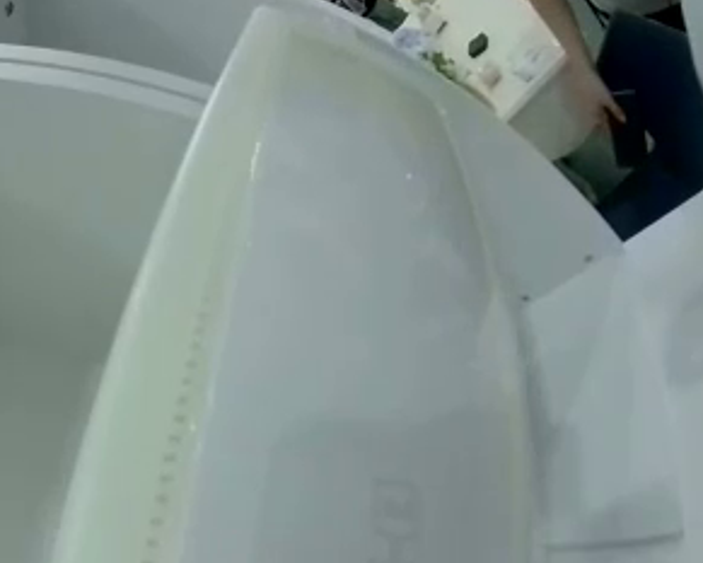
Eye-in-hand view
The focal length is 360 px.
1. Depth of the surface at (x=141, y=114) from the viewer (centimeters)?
I'd say 12.8 centimeters.
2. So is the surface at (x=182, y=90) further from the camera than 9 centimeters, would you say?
yes
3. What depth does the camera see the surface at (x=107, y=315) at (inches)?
Estimated at 8.5 inches.
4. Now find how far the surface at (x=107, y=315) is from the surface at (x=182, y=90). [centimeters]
I'd say 15.8 centimeters.
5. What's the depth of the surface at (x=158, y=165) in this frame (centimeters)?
It's about 14.5 centimeters away.
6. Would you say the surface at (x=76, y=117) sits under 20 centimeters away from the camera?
yes
